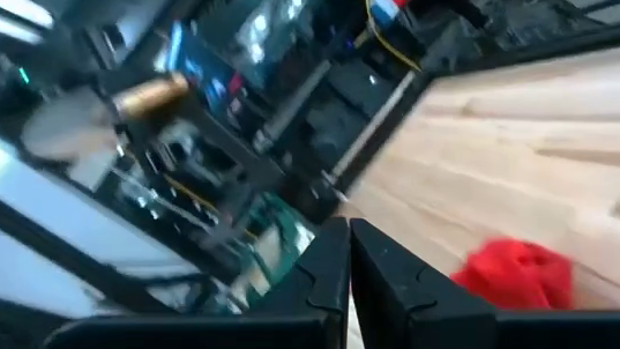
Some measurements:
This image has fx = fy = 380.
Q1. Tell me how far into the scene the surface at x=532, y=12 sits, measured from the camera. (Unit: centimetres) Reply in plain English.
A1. The surface at x=532, y=12 lies at roughly 152.3 centimetres from the camera.

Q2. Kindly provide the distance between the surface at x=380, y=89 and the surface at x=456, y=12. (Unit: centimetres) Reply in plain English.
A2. The segment joining the surface at x=380, y=89 and the surface at x=456, y=12 has a length of 122.5 centimetres.

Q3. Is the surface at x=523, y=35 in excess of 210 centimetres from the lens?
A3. nope

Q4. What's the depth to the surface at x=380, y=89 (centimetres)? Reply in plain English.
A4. Looking through the camera, the surface at x=380, y=89 is about 394.8 centimetres away.

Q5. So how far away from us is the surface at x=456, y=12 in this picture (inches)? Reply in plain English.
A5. From the lens, the surface at x=456, y=12 is about 111.9 inches away.

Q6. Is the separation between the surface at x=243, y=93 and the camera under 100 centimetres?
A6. nope

